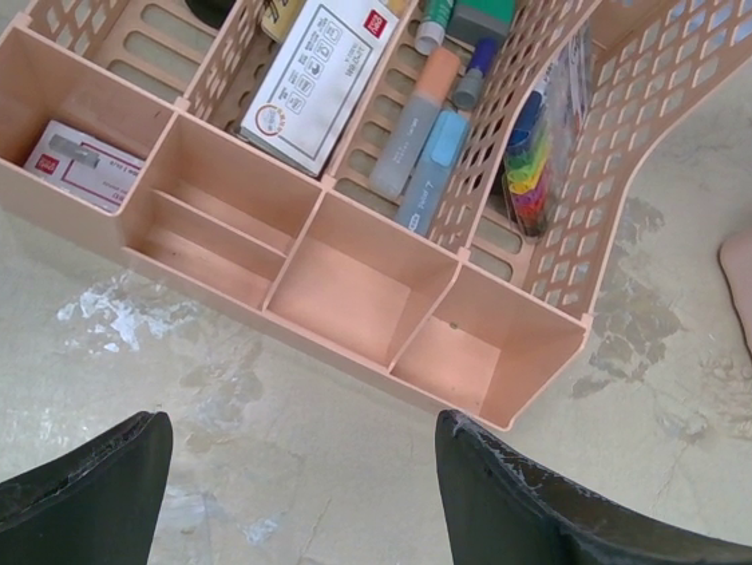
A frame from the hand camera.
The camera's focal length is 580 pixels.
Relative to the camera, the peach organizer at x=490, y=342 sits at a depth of 38.8 centimetres.
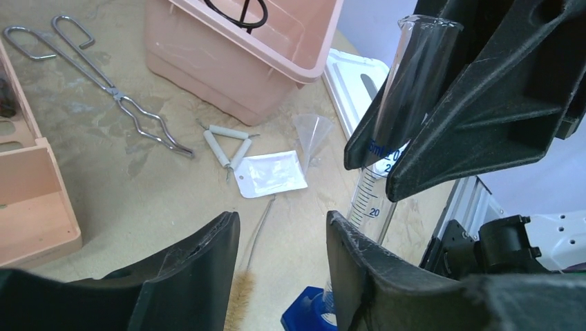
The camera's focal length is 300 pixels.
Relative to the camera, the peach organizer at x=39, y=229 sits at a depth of 26.0 centimetres.
